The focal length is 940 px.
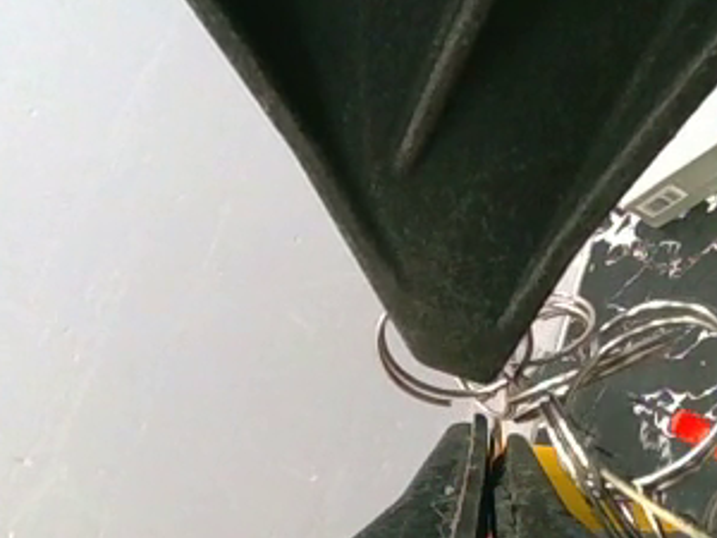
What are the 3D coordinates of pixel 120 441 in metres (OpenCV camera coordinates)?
(-0.138, 0.102, 0.572)

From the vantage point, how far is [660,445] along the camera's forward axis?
0.495 meters

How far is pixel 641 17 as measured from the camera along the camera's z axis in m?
0.092

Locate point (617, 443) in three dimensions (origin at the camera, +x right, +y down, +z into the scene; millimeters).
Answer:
(153, 103, 534)

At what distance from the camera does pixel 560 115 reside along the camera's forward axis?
10.1 centimetres

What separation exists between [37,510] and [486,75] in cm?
51.7

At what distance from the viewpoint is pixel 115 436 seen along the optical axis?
57.1 cm

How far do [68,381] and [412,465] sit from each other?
0.721 ft

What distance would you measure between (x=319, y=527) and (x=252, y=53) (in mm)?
534

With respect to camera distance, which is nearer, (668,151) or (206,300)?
(668,151)

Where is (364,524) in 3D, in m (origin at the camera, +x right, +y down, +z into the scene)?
(0.004, 0.167, 0.608)

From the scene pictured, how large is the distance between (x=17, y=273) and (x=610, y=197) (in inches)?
20.17

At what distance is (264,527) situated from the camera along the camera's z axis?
58.9cm

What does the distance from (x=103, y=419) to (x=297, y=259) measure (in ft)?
0.502

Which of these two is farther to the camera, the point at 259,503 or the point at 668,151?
the point at 259,503

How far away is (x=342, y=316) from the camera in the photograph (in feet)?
2.051

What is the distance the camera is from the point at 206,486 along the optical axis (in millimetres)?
582

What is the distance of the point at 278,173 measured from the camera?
0.623 meters

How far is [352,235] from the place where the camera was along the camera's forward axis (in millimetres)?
115

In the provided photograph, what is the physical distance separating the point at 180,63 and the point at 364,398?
0.786 feet
